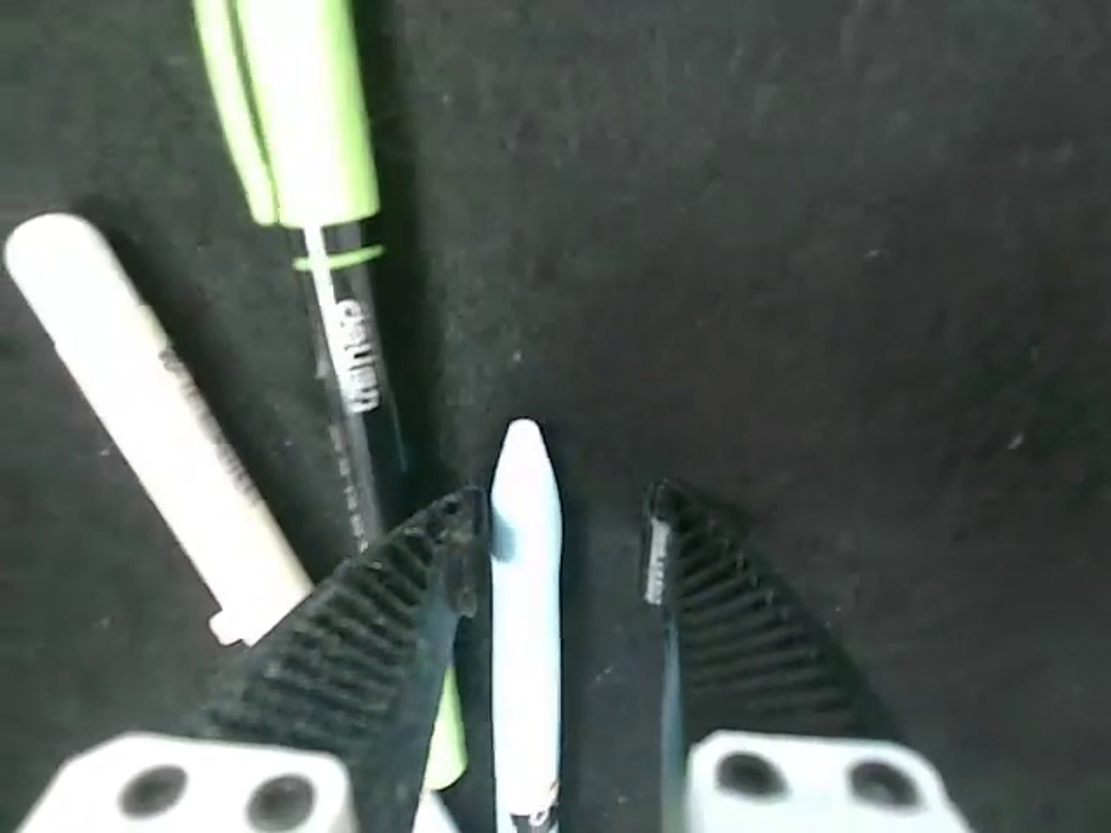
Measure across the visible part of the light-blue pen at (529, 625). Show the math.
Physical size ≈ 1.1 cm
Edge pixels: (492, 625), (559, 625)
Size in the image = 559 - 492 = 67 px
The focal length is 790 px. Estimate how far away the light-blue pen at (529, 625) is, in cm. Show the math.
Depth = focal length × physical size / size in the image = 790 × 1.1 / 67 = 13.0 cm
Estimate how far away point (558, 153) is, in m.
0.10
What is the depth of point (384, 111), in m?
0.10
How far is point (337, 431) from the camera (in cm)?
11.5
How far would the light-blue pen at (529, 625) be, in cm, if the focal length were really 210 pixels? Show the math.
Depth = focal length × physical size / size in the image = 210 × 1.1 / 67 = 3.4 cm
